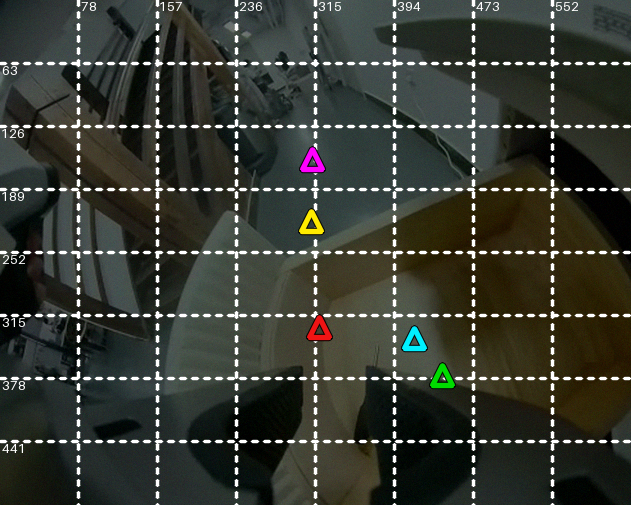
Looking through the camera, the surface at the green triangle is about 14.9 centimetres away.
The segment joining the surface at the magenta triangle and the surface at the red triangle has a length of 161.4 centimetres.
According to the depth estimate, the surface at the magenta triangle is 158.8 centimetres from the camera.
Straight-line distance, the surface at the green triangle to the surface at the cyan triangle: 5.0 centimetres.
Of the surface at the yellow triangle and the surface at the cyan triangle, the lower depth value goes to the surface at the cyan triangle.
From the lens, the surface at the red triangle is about 23.5 centimetres away.
